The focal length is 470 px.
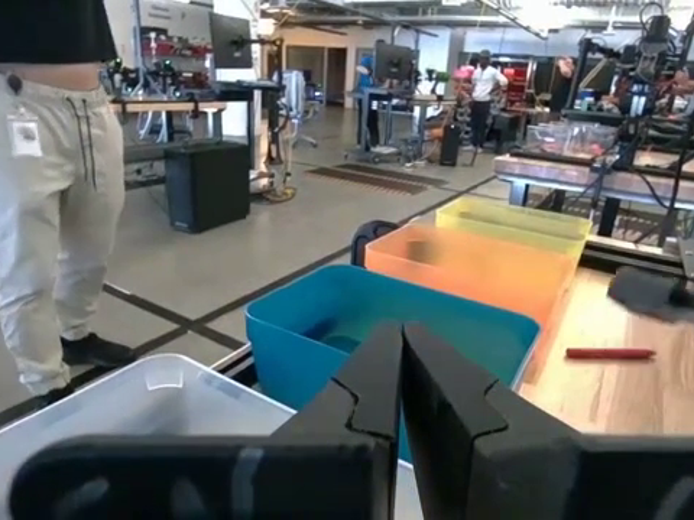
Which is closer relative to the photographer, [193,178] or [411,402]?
[411,402]

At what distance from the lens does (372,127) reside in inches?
224.21

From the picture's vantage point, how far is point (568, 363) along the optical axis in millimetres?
405

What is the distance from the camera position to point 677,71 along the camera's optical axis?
53.00 inches

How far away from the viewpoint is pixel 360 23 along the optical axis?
5.49 metres

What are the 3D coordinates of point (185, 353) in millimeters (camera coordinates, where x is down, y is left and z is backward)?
(388, 668, -1964)

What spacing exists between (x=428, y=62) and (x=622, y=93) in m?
4.40

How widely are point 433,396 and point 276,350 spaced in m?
0.25

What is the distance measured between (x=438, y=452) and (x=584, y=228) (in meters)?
0.60

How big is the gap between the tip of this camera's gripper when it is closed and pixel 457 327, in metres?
0.27

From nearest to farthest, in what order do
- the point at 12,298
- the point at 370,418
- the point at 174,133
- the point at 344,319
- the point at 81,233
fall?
the point at 370,418 → the point at 344,319 → the point at 12,298 → the point at 81,233 → the point at 174,133

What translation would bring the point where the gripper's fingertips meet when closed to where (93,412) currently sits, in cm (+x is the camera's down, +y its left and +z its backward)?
(5.9, 14.6, -13.6)

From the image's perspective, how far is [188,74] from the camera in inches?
155.58

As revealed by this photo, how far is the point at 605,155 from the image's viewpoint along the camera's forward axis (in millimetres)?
1517

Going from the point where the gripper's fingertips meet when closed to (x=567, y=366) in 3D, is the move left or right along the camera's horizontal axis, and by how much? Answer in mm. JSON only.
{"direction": "right", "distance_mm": 180}

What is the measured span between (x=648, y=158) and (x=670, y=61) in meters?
0.34

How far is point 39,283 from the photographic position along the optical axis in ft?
4.62

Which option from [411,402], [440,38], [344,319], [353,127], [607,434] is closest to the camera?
[411,402]

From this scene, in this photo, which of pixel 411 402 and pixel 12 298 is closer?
pixel 411 402

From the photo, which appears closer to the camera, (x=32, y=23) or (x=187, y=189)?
(x=32, y=23)

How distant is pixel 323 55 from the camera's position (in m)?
5.70

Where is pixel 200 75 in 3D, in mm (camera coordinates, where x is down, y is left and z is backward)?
(-1549, 1230, -3985)

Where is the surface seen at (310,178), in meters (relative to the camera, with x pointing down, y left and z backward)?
(-0.899, 0.402, -5.200)

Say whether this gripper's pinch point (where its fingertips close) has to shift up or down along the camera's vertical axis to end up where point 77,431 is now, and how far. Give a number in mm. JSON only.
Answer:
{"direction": "down", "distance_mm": 67}

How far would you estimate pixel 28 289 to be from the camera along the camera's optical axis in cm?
139.4

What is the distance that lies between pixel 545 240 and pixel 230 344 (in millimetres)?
1725

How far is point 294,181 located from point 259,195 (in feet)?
2.50
